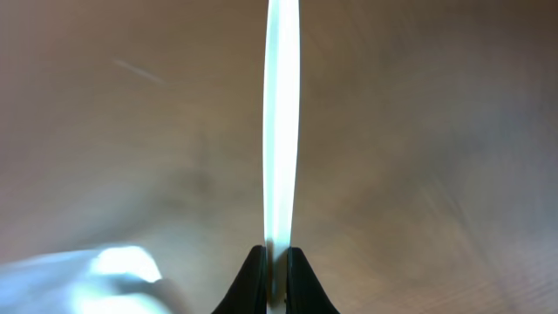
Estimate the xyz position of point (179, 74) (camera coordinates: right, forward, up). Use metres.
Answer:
(-0.073, 0.212, 0.061)

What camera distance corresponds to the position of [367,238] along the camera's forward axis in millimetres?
186

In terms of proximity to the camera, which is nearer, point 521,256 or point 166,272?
point 521,256

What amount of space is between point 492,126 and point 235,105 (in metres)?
0.17

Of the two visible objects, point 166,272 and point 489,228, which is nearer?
point 489,228

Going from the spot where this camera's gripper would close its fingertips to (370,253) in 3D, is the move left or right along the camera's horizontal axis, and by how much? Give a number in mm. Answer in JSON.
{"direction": "right", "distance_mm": 62}

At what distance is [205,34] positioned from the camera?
0.687ft

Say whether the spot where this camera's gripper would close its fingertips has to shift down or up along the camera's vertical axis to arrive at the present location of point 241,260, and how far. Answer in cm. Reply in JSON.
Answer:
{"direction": "down", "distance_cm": 3.9}

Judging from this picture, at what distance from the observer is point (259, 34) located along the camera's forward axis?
203mm

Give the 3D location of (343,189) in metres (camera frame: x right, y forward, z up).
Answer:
(0.045, 0.190, -0.023)

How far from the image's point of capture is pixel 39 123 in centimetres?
23.0

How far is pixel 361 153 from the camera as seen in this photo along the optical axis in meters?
0.19

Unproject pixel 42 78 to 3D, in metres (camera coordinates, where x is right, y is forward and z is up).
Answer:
(-0.193, 0.231, 0.064)

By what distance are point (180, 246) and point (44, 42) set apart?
7.98 inches

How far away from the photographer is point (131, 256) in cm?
21.3

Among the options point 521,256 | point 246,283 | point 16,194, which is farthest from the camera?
point 16,194

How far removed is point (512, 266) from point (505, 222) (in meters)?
0.03

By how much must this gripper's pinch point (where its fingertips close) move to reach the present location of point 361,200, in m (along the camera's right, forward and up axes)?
(0.057, 0.093, 0.005)

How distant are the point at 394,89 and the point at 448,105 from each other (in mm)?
35

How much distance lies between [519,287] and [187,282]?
0.21 m

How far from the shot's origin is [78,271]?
219 mm

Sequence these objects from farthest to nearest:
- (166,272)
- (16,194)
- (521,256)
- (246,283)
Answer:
(16,194) > (166,272) > (521,256) > (246,283)

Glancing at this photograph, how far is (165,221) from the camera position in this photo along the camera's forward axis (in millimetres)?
210

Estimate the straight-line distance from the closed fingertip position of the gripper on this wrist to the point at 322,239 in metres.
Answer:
0.10

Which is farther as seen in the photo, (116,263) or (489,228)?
(116,263)

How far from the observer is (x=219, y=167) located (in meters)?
0.20

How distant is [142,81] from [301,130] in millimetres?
128
